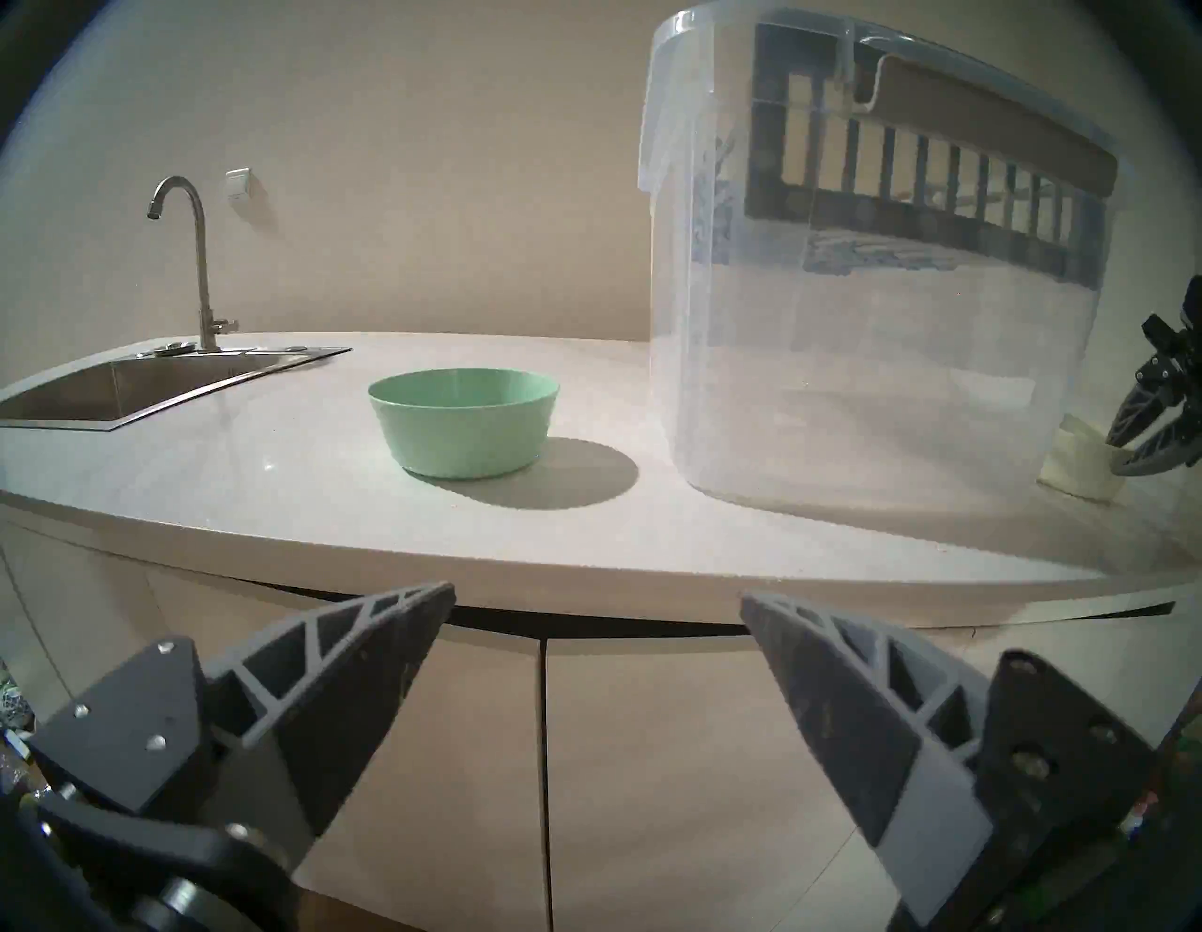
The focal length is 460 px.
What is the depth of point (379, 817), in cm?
23.2
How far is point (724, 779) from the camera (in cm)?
21.2
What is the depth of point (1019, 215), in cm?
17.2
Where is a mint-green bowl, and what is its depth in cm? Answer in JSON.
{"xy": [462, 419], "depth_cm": 23.7}
